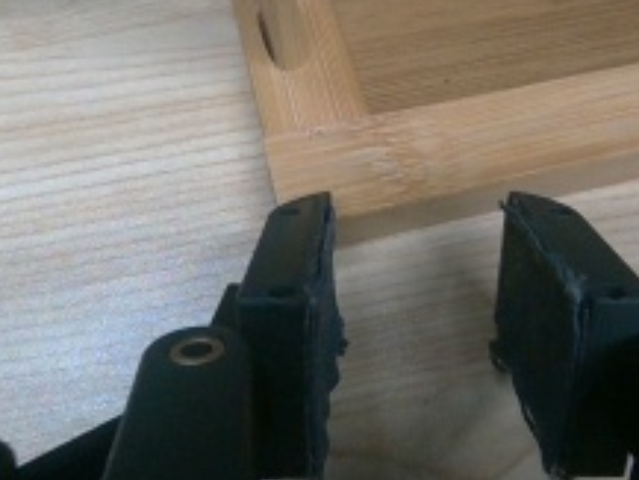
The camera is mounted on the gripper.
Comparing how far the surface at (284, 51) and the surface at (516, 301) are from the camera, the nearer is the surface at (516, 301).
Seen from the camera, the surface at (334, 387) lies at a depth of 10.1 centimetres.
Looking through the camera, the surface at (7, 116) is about 13.7 centimetres away.
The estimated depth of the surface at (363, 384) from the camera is 10.5 centimetres.
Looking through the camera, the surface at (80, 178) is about 12.8 centimetres away.
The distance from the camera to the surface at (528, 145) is 11.5 centimetres.
